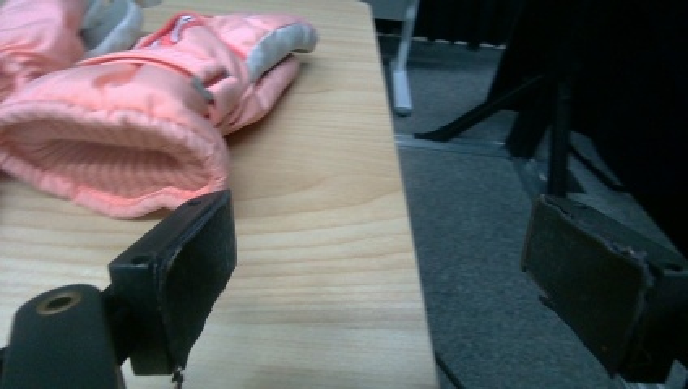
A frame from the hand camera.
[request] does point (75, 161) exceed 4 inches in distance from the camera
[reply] yes
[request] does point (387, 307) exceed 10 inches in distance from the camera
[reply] no
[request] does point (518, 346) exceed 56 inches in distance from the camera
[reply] no
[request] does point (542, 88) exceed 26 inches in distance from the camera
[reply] yes
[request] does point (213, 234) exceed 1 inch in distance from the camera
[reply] yes
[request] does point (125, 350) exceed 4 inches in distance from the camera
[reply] no
